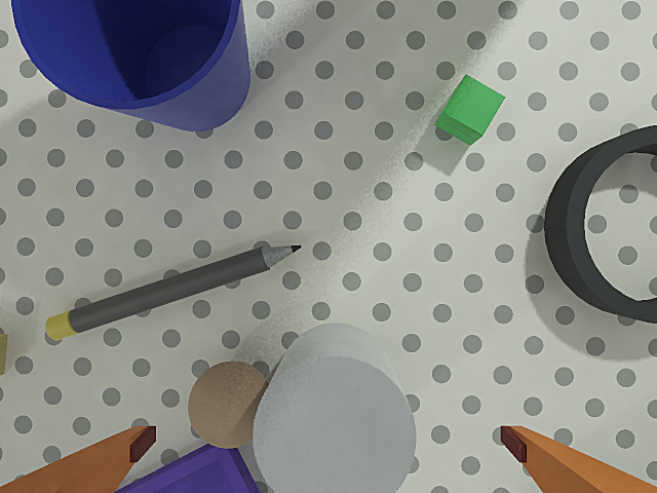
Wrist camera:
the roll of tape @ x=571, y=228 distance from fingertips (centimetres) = 14.9
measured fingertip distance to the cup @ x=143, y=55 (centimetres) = 20.4
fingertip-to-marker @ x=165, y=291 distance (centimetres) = 12.4
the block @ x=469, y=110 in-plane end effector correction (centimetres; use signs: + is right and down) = [6.7, -12.3]
